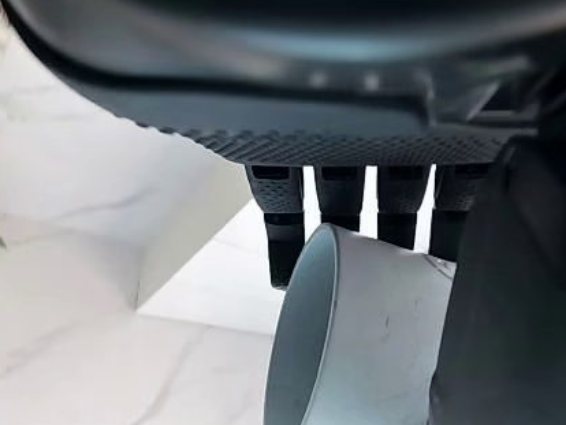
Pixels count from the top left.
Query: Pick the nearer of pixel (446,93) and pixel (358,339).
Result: Pixel (446,93)
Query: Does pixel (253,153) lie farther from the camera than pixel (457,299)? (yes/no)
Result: Yes
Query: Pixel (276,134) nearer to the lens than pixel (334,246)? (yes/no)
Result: Yes
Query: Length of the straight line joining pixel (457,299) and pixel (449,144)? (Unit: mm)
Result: 26 mm
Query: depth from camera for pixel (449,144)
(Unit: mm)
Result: 67 mm
